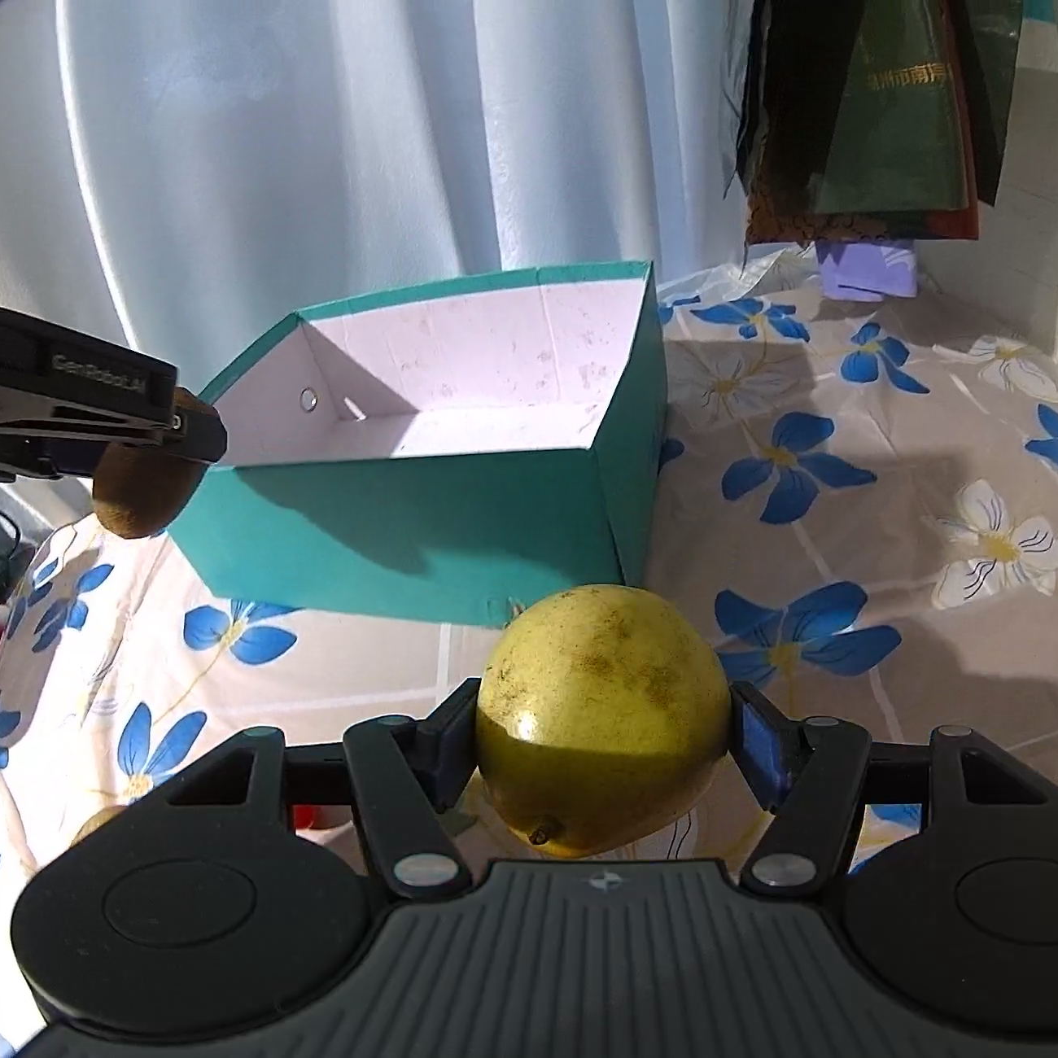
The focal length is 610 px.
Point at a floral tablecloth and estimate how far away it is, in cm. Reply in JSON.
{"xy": [841, 503], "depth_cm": 33.2}
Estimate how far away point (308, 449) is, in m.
0.450
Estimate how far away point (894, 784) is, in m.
0.084
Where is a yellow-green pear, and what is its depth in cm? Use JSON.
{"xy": [601, 717], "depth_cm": 10.5}
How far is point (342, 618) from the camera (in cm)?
32.3
